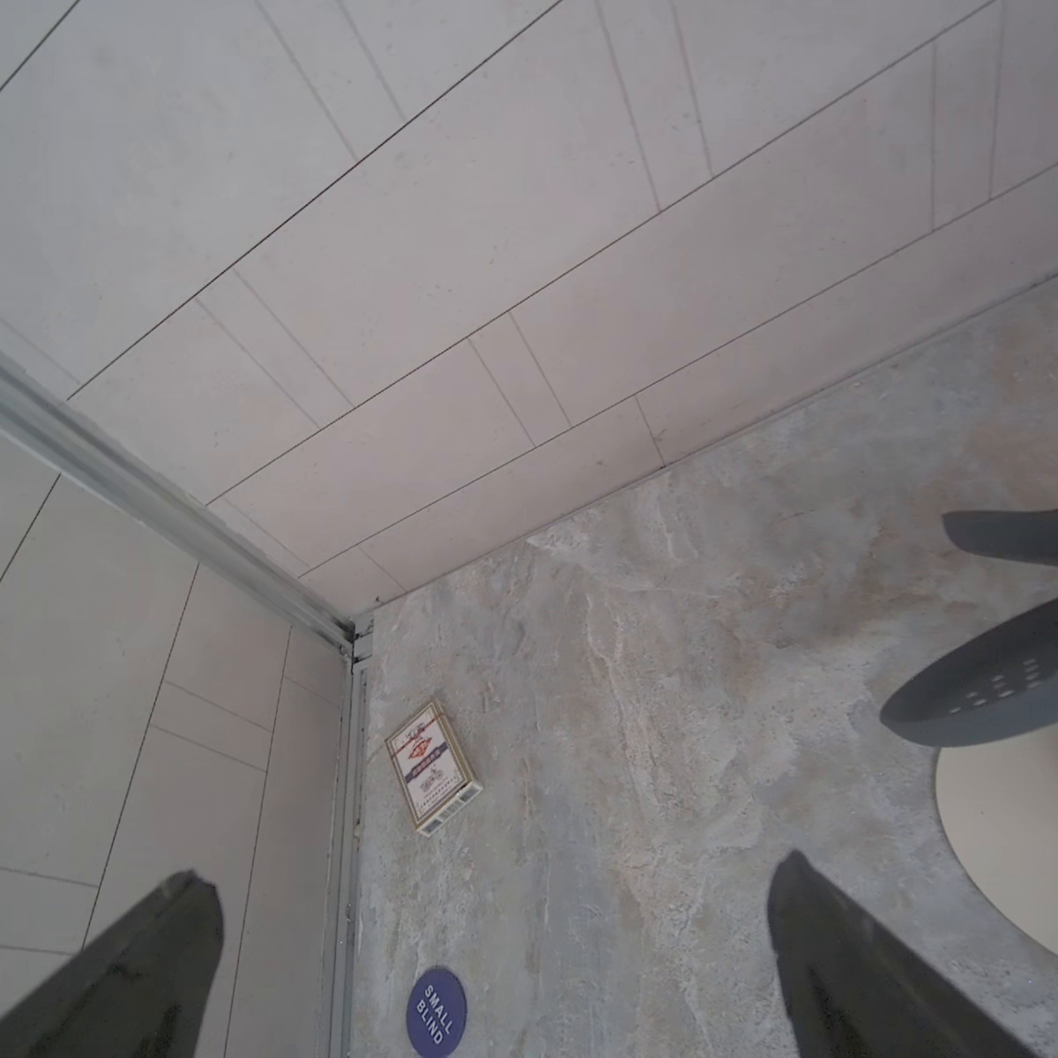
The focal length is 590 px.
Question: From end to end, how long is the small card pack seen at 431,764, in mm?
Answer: Maybe 83 mm.

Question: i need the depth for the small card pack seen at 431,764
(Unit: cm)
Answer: Looks like 48.2 cm.

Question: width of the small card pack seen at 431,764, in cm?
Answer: Looks like 5.8 cm.

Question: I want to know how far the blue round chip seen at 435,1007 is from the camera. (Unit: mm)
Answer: I'd estimate 400 mm.

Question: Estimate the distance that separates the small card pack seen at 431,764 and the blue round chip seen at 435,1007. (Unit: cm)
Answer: My estimate is 15.1 cm.

